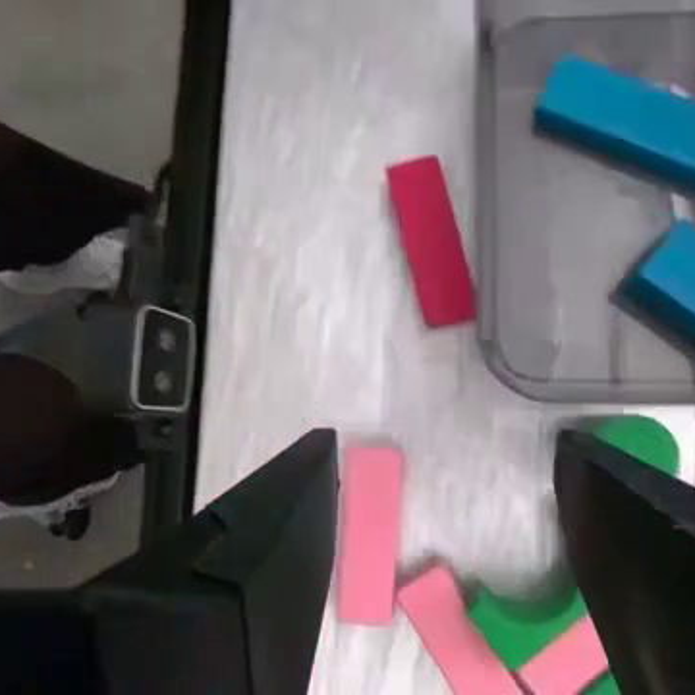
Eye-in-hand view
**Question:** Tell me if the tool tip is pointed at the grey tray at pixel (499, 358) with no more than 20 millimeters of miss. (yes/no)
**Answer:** no

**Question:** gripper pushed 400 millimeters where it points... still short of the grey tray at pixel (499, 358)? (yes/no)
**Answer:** no

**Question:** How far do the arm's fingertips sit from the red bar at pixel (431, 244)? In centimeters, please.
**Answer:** 18.6 centimeters from the fingertips.

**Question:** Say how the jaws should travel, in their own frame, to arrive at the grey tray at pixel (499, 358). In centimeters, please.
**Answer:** The gripper should go 3.6 centimeters to the right, 4.7 centimeters down and 16.5 centimeters forward.

